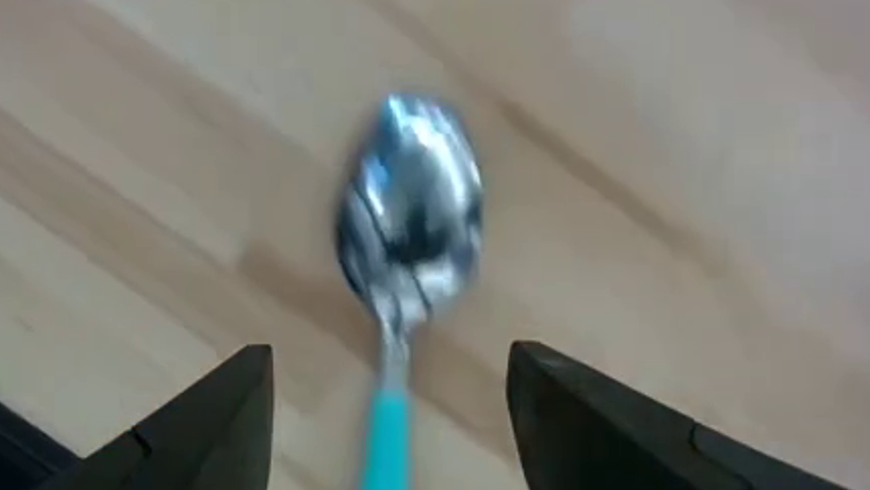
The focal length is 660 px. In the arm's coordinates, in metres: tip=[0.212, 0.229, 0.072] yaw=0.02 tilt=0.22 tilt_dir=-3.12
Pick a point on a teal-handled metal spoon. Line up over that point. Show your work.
Teal-handled metal spoon: at (395, 302)
Spot straight below the gripper: (446, 239)
Gap right in the picture ≈ -0.013 m
Gap up in the picture ≈ -0.018 m
Picture right, in the arm's axes = (cos(yaw), sin(yaw)) = (cos(0.02), sin(0.02)) = (1.000, 0.020)
Picture up, in the arm's axes = (-sin(yaw), cos(yaw)) = (-0.020, 1.000)
Move = gap right × picture right + gap up × picture up = -0.013 × (1.000, 0.020) + (-0.018) × (-0.020, 1.000) = (-0.013, -0.018) m
Goal = tip + move = (0.212, 0.229) + (-0.013, -0.018) = (0.199, 0.211) m
Distance to move = √((-0.013)² + (-0.018)²) = 0.022 m
Lined up already (within 0.02 m)? 0.022 ≥ 0.02, so no
